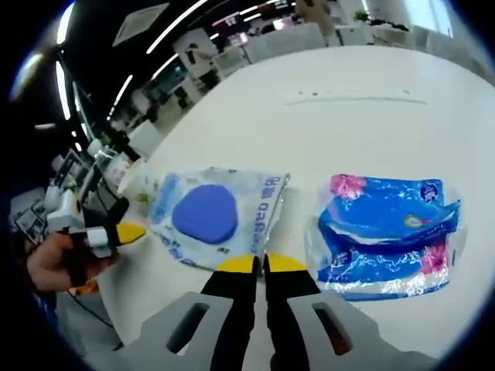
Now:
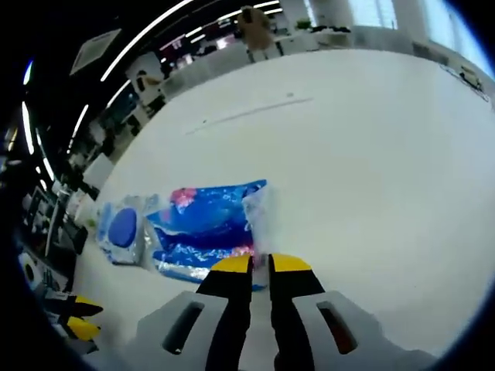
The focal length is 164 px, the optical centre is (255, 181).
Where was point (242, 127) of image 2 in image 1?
[377, 112]
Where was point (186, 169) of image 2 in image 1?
[319, 145]
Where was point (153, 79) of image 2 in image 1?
[205, 54]
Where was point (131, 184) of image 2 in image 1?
[207, 152]
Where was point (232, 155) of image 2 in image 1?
[384, 142]
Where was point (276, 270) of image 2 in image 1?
on the gripper
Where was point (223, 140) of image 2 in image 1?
[360, 120]
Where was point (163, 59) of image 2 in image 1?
[214, 35]
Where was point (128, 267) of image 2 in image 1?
hidden
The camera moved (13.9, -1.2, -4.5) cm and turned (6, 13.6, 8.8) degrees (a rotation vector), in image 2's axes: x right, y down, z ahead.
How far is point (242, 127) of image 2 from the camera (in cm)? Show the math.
Same point in image 1: (377, 112)
Lens distortion: too large to triangulate
Depth ≈ 26.9 cm
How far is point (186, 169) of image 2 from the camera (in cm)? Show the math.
Same point in image 1: (319, 145)
Lens distortion: too large to triangulate
Depth ≈ 25.0 cm
